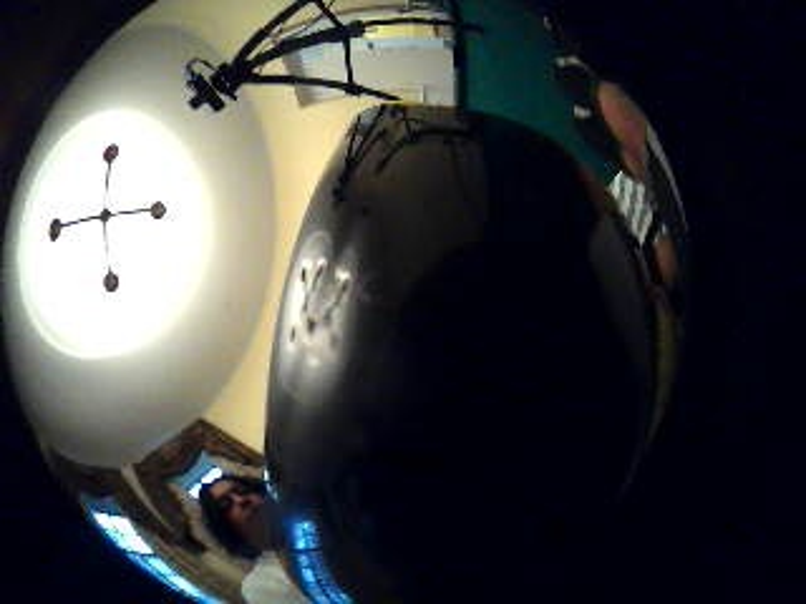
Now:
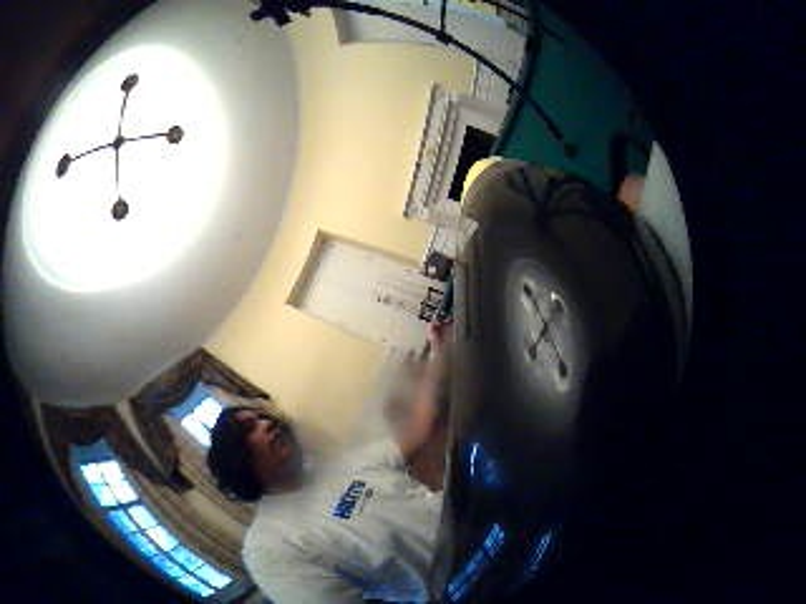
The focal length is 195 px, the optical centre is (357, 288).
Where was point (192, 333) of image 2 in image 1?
[191, 404]
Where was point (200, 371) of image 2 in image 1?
[202, 442]
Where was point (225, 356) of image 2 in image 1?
[226, 425]
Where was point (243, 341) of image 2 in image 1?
[243, 407]
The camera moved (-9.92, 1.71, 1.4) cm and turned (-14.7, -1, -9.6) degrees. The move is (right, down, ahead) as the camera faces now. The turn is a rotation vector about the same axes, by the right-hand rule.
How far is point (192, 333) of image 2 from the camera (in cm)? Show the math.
Same point in image 1: (191, 404)
Lens distortion: too large to triangulate
Depth ~ 238.8 cm
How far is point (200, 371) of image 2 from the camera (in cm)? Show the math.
Same point in image 1: (202, 442)
Lens distortion: too large to triangulate
Depth ~ 211.6 cm
